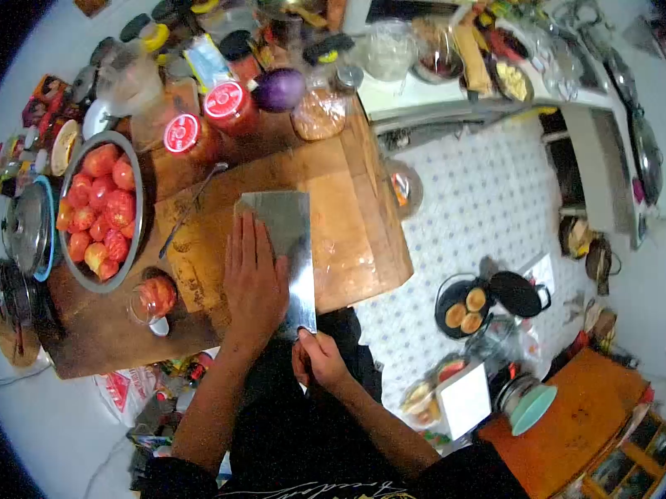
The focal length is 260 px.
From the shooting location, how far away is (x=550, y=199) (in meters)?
1.18

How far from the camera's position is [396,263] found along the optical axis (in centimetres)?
50.3

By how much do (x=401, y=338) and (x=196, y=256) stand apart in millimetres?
1101

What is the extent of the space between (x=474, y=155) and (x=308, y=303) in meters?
1.26

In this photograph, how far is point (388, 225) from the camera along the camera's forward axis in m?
0.49

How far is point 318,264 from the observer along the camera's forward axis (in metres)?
0.47

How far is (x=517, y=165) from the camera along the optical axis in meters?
1.15

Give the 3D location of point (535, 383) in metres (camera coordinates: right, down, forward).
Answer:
(1.132, 0.765, 0.963)

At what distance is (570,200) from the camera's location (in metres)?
1.16

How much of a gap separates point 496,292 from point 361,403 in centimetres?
119.4

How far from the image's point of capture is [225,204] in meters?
0.45

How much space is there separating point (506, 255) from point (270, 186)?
1.33 m

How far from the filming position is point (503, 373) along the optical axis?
43.63 inches

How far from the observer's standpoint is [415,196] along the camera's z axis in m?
1.01

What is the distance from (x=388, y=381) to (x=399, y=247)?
3.592 ft

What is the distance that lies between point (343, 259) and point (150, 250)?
412 mm

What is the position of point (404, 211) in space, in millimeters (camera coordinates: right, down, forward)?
(291, -158, 1016)

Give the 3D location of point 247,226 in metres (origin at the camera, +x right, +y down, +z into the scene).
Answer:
(-0.117, -0.031, 0.337)
